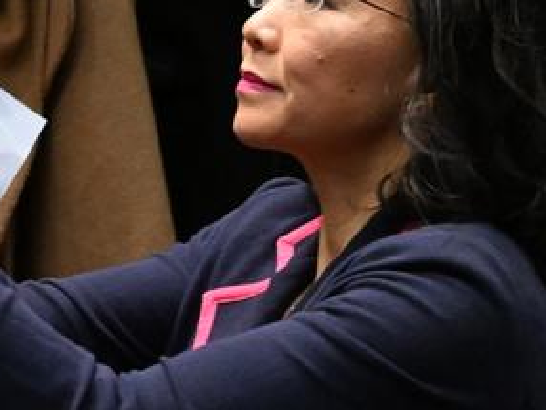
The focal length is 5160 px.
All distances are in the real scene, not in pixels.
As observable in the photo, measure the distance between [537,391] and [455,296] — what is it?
150mm

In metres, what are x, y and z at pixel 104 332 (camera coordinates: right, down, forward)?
(-0.17, 0.13, 5.32)

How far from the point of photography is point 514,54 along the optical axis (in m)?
4.92

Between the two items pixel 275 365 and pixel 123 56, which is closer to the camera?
pixel 275 365

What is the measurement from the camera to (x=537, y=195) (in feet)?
16.1

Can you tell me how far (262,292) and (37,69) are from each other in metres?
1.16

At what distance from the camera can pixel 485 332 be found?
463cm

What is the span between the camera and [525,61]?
4927 millimetres

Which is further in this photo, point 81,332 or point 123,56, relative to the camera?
point 123,56

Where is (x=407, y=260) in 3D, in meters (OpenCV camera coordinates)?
(0.12, 0.05, 4.71)

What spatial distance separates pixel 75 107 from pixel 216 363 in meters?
1.73

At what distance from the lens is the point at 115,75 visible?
6294mm

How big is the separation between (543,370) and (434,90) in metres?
0.35

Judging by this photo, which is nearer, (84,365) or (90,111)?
(84,365)

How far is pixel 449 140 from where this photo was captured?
16.0ft

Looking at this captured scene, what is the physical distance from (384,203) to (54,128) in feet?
4.76

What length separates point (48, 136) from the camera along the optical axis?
635 centimetres

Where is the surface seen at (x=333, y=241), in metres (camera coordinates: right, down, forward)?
(0.06, 0.04, 5.10)

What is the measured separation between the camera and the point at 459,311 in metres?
4.62

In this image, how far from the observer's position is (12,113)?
4.97m

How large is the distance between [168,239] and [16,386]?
186cm
